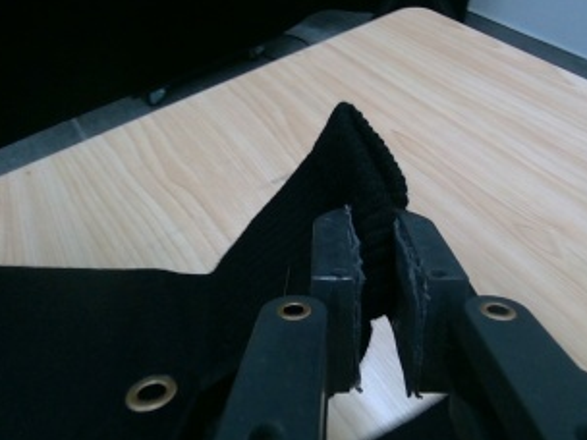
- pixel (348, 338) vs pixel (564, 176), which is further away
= pixel (564, 176)
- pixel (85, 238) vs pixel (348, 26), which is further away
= pixel (348, 26)
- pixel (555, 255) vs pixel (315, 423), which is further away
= pixel (555, 255)
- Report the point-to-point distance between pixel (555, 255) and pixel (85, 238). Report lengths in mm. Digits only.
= 307
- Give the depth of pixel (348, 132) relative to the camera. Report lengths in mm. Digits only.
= 123
